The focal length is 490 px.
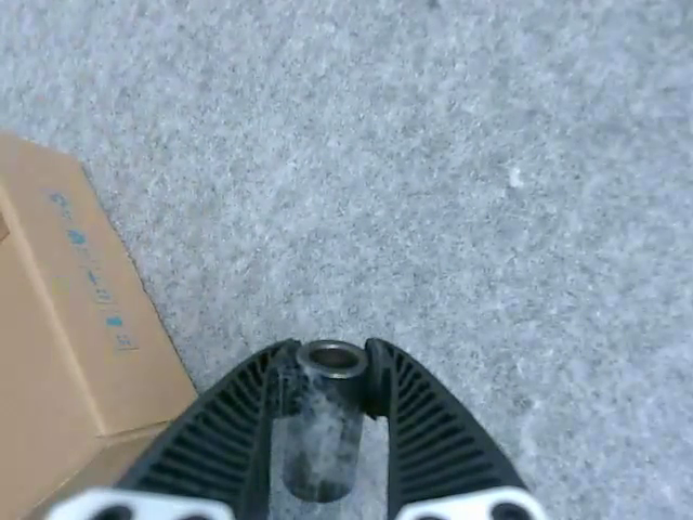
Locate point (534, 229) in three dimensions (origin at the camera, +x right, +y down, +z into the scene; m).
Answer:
(0.062, -0.011, 0.174)

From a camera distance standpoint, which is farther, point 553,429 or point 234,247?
point 234,247

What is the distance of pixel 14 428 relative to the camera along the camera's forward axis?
0.25 m

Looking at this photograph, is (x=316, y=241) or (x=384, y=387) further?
(x=316, y=241)

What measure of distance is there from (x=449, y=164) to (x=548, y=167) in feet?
0.12

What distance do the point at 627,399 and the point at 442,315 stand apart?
0.07 metres

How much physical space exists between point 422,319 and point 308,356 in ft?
0.24

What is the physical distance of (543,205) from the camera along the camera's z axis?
0.570 ft

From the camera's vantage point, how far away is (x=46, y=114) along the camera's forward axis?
0.889 ft

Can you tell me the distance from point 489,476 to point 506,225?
111 mm

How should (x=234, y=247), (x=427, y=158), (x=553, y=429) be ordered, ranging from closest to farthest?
(x=553, y=429) → (x=427, y=158) → (x=234, y=247)

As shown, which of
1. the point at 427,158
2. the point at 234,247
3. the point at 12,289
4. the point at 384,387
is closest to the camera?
the point at 384,387

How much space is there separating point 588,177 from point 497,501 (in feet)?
0.42

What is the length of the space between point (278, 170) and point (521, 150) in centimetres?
10.0

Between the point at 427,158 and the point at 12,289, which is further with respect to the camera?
the point at 12,289

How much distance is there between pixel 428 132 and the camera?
0.629 ft

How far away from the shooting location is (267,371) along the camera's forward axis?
0.11 metres

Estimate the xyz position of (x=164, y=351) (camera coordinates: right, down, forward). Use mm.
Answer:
(-83, 39, 209)

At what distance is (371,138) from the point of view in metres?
0.20

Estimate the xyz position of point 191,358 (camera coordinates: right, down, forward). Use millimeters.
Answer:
(-74, 43, 217)

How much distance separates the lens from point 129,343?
0.20 meters

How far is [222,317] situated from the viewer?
0.701ft

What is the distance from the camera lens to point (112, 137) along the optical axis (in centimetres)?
25.1
